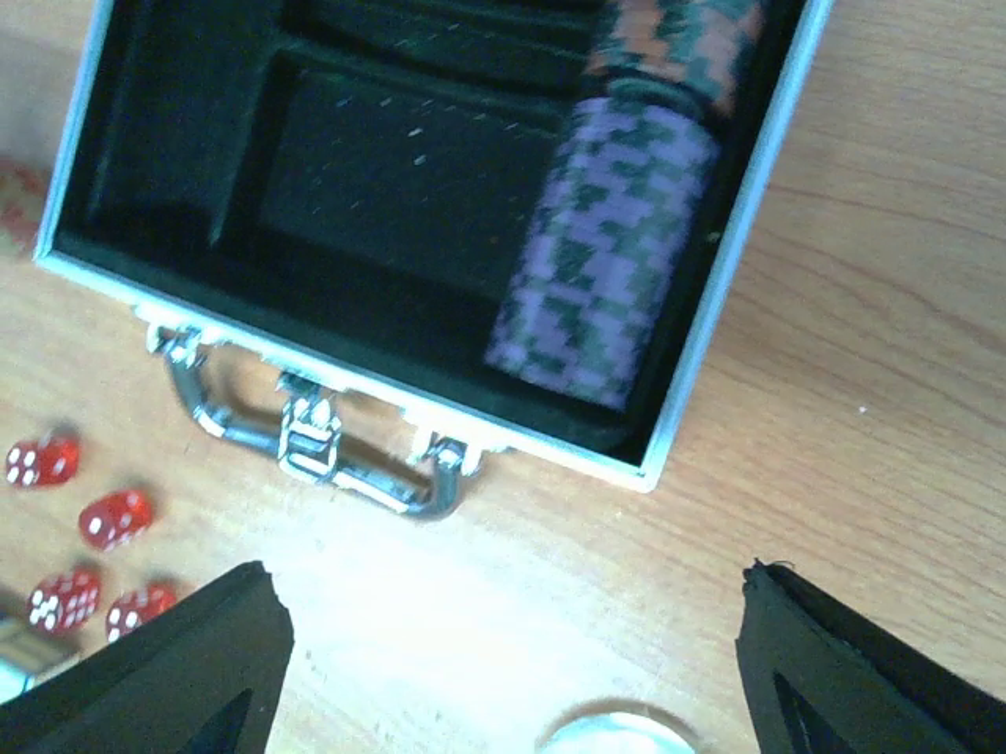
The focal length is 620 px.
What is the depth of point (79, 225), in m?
0.196
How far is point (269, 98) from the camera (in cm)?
19.6
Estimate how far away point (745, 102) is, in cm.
14.8
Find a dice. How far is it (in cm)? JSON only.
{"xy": [118, 519], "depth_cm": 21.6}
